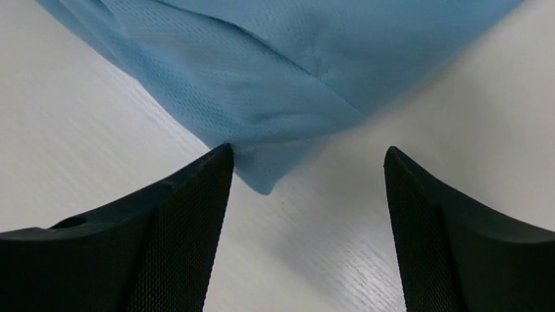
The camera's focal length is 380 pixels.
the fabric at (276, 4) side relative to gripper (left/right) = left
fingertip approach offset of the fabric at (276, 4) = 3.8 centimeters
